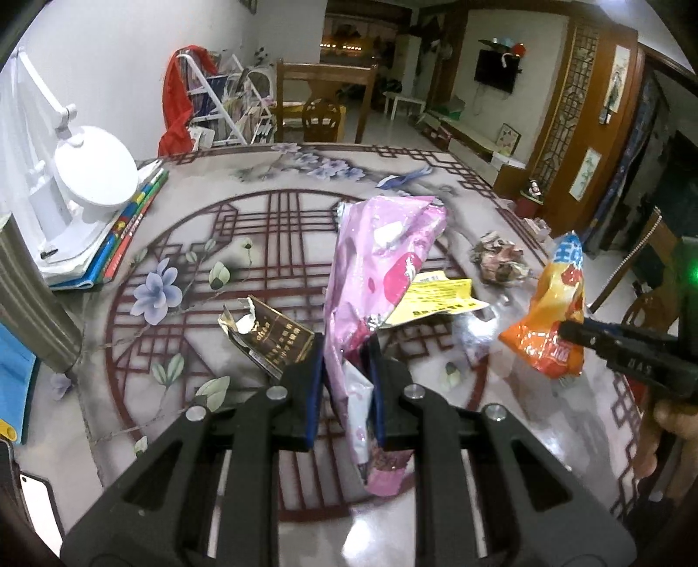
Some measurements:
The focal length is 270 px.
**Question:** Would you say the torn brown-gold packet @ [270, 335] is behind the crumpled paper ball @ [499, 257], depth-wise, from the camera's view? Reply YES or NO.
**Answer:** NO

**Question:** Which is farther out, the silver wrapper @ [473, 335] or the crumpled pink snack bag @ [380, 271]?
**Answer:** the silver wrapper

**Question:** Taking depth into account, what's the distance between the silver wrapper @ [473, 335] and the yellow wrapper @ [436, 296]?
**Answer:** 2.9 inches

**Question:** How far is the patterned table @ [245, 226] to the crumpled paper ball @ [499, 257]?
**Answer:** 13.1 inches

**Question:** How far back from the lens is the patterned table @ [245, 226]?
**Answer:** 13.5 inches

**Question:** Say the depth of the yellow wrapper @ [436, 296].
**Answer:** 9.4 inches

